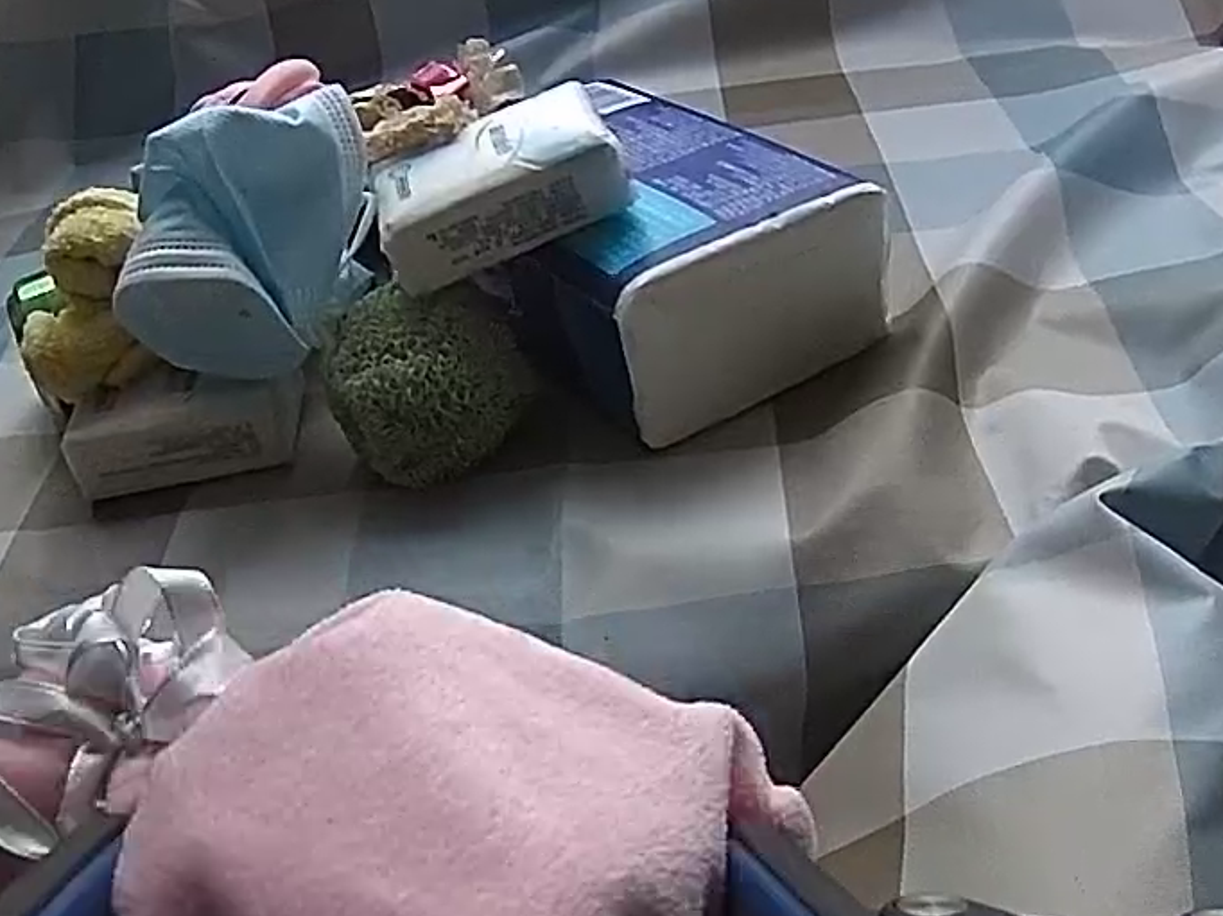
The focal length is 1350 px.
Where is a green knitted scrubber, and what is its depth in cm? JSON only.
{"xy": [422, 380], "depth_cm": 38.4}
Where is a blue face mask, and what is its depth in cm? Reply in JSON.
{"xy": [234, 275], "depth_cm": 38.5}
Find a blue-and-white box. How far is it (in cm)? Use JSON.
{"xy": [741, 267], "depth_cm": 37.6}
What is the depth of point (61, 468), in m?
0.471
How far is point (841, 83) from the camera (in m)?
0.603
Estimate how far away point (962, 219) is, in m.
0.465
